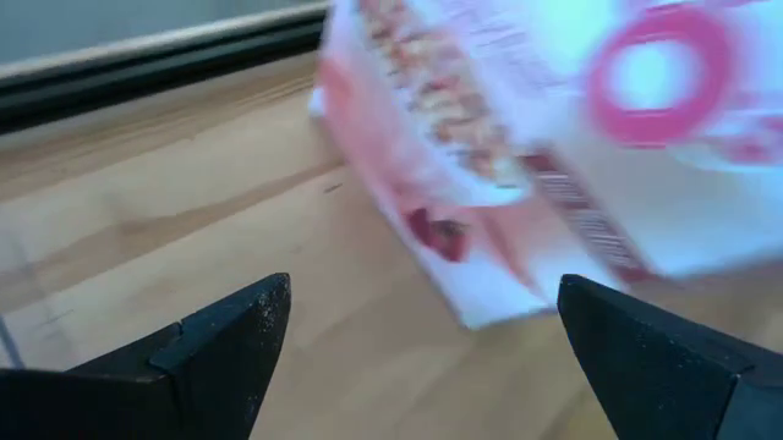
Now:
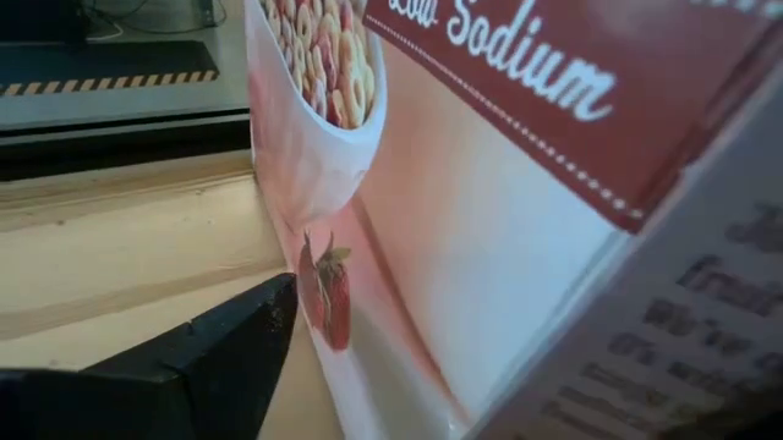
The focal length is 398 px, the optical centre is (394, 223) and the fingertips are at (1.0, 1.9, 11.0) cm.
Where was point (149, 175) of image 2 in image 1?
[235, 87]
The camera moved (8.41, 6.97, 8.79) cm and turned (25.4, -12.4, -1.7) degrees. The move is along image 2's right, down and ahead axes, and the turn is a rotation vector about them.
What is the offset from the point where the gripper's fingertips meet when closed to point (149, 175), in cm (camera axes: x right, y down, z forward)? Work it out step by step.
Match in image 1: (235, 87)
Lens distortion: small
With the camera's turn undone = (235, 87) rotated by (-25.4, 12.4, 1.7) degrees = (336, 269)
Parallax in x = 336 − 149 = 187 px
Pixels from centre = 336 − 394 = -58 px
Depth = (focal length × move right − pixels from centre × move ahead) ÷ parallax = (398 × 8.41 − (-58) × 8.79) ÷ 187 = (3347.18 − (-509.82)) ÷ 187 = 3857 ÷ 187 = 20.6 cm
Right of the camera = (x − centre x) × depth ÷ focal length = (149 − 394) × 20.6 ÷ 398 = -12.7 cm
Down from the camera = (y − centre y) × depth ÷ focal length = (175 − 223) × 20.6 ÷ 398 = -2.5 cm
From the fingertips = (right, down, depth) − fingertips = (-12.7, -2.5, 20.6) − (1.0, 1.9, 11.0) = (-13.7, -4.4, 9.6) cm
Between the fingers? no
